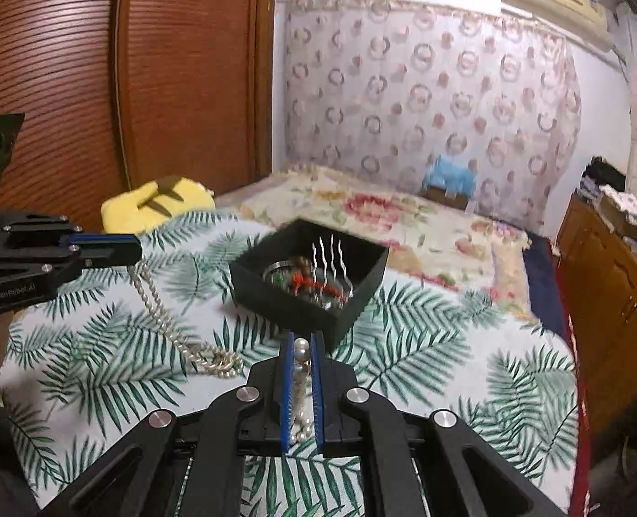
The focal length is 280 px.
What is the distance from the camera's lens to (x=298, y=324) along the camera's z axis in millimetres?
263

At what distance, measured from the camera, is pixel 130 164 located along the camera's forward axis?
77.1 cm

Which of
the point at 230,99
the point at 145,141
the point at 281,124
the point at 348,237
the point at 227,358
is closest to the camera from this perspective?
the point at 227,358

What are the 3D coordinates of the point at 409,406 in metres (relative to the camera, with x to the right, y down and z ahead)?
(0.081, 0.128, 0.212)

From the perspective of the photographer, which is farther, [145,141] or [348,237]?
[145,141]

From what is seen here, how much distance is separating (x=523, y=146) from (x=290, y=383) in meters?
2.165

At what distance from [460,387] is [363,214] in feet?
3.264

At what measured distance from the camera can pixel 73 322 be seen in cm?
25.0

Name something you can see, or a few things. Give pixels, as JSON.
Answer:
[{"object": "wooden wardrobe", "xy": [75, 77]}]

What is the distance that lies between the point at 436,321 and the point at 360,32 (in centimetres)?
216.6

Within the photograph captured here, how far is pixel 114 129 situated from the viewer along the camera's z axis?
2.258ft

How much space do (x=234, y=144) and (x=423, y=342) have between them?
4.115ft

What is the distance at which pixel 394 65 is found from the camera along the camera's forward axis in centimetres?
162.2

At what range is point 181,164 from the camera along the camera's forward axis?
0.986 m

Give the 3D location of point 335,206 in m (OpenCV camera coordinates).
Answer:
(0.076, -0.227, 1.218)

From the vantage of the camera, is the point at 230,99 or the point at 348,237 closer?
the point at 348,237

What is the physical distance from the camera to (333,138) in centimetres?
211.2

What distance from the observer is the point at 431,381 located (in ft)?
0.766
